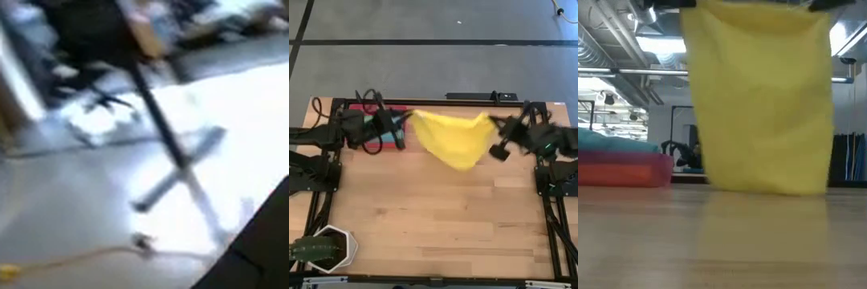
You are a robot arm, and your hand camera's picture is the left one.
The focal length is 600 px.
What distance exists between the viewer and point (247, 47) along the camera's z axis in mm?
3899

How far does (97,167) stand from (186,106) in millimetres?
733

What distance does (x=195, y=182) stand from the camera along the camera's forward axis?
3152mm

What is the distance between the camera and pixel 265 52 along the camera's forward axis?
12.621ft

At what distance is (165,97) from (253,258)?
14.716ft

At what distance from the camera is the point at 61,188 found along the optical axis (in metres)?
3.964

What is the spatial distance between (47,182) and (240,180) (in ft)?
5.439

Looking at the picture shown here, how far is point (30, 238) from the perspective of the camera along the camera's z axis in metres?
3.486

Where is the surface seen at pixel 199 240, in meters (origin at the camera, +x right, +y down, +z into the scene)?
(0.246, 0.409, 2.628)

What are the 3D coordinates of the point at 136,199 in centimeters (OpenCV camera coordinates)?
(-2.7, 28.7, 330.1)

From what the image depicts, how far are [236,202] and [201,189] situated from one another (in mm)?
323

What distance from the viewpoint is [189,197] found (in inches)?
119.52

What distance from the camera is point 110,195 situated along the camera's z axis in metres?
3.493

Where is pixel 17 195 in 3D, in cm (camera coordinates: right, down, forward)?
(-80.3, 32.5, 420.6)

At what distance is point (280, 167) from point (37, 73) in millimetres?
2989

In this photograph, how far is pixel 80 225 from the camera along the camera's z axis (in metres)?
3.356

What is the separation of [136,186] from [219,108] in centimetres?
80.8

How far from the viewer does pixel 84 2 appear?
2.442 metres
